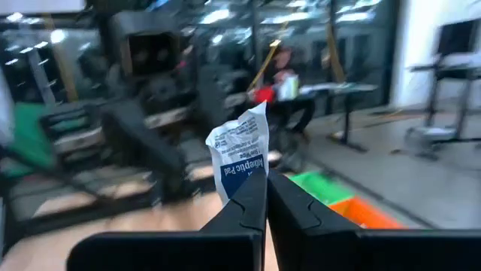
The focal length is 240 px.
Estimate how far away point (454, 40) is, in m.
2.652
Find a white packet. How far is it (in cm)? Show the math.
Position in the image: (237, 140)
Edge pixels: (212, 160), (267, 147)
Span in pixels = sqrt((267 - 212)**2 + (160 - 147)**2) = 57 px
True span ~ 2.8 cm
Depth = focal length * true span / span in pixels = 240 * 2.8 / 57 = 11.8 cm
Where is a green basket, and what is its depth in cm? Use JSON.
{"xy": [318, 184], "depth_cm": 64.4}
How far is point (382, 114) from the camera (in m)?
4.524
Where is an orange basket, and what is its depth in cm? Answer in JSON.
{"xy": [353, 208], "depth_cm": 53.6}
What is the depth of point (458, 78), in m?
2.713
